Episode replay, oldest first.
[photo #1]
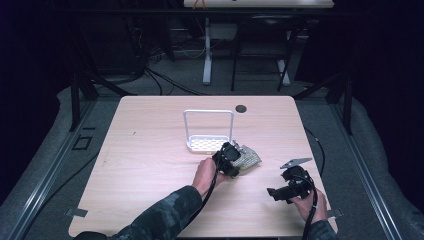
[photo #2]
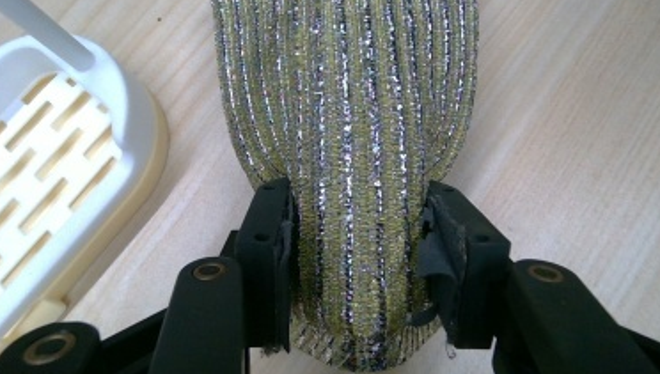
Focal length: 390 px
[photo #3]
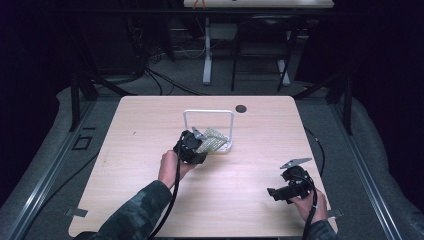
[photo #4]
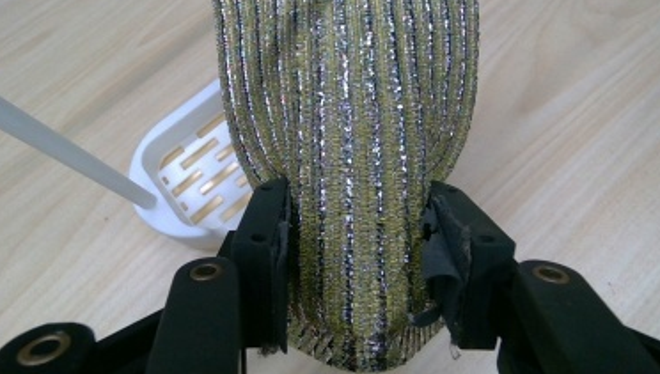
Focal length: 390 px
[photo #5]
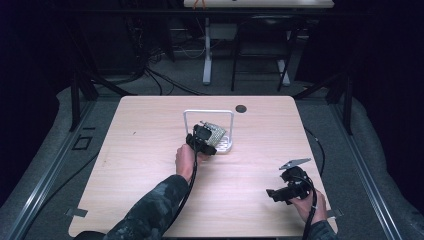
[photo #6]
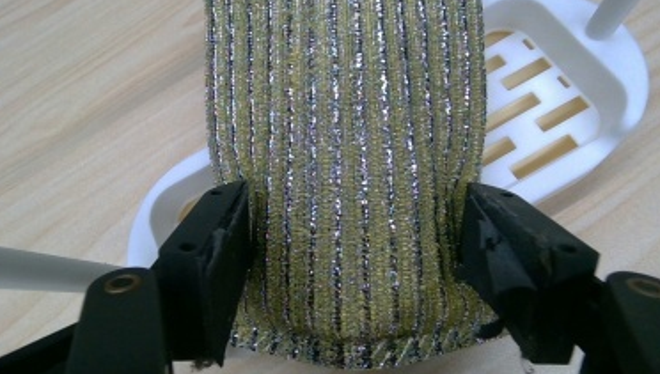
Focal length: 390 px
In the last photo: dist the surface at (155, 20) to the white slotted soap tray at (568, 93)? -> 17.6 cm
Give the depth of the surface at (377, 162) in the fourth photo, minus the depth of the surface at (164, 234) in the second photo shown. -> -4.8 cm
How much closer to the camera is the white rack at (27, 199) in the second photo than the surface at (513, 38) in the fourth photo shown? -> 8.4 cm
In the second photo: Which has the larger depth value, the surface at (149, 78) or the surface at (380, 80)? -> the surface at (149, 78)
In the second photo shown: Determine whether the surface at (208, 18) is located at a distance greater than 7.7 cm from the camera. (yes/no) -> yes
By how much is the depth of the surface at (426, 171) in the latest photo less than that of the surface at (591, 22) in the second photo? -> 4.9 cm
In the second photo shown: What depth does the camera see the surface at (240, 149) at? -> 10.6 cm
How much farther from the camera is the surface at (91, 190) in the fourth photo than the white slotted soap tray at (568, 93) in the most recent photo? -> 7.8 cm
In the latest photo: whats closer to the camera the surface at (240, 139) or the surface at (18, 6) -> the surface at (240, 139)
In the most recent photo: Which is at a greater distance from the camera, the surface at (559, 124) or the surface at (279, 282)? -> the surface at (559, 124)
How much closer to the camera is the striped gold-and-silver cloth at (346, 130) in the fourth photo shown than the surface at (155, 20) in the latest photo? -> 9.4 cm
